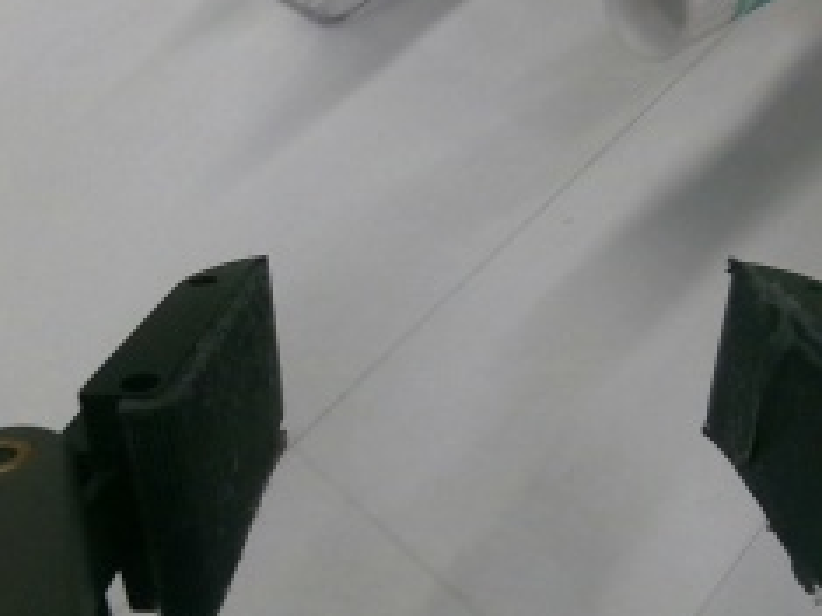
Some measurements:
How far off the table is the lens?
16.3 centimeters

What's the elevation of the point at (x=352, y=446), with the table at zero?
0.0 centimeters

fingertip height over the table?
7.0 centimeters

